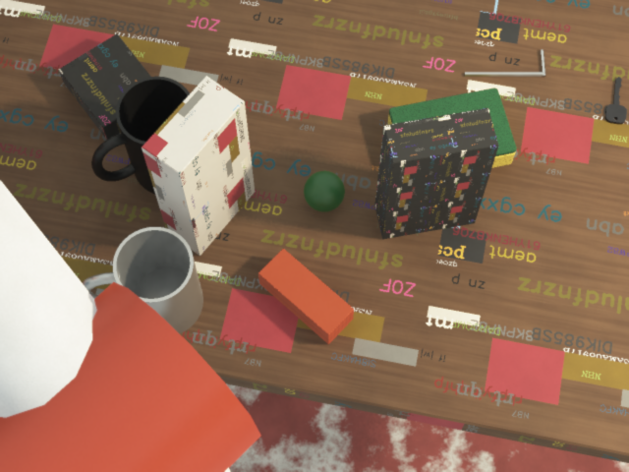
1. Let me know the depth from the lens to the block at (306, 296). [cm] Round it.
109 cm
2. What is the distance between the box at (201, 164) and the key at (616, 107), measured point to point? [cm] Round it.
45 cm
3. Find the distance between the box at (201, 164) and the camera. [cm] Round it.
100 cm
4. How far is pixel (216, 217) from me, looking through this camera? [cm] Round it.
111 cm
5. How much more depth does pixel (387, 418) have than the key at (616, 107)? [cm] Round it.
81 cm
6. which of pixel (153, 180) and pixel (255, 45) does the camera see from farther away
pixel (255, 45)
